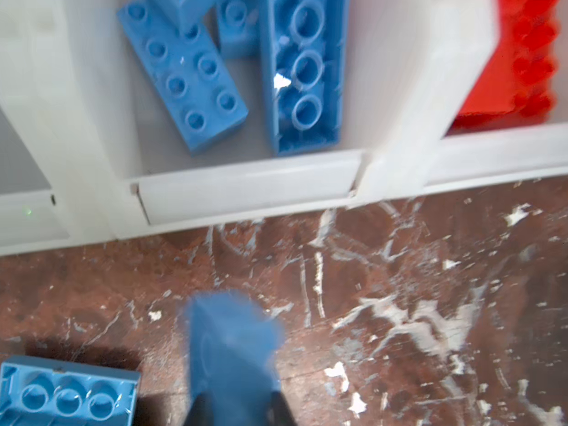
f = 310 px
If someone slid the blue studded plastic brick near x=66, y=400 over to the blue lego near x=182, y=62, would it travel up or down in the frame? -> up
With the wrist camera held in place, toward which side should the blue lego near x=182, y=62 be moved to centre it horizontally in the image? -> right
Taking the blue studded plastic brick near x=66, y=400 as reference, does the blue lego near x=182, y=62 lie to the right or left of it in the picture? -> right
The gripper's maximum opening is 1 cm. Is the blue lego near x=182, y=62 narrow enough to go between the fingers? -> No.
